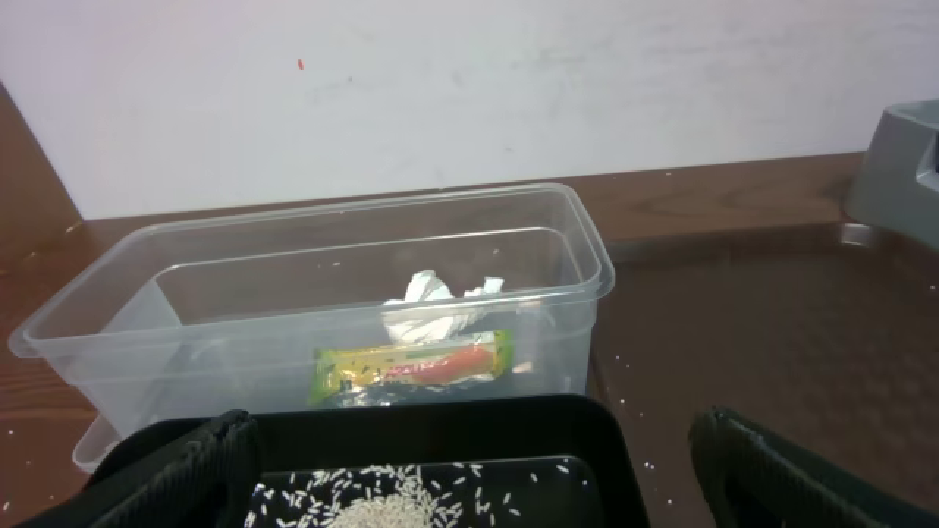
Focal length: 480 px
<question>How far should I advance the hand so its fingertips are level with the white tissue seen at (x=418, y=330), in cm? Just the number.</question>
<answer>13.2</answer>
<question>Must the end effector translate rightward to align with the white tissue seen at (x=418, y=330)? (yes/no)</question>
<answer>no</answer>
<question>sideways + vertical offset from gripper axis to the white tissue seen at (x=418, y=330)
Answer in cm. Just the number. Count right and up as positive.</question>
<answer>-2.8, -6.5</answer>
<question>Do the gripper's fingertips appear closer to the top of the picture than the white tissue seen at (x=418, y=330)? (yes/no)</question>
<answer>no</answer>
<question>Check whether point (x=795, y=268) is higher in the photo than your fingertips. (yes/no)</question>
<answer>yes</answer>
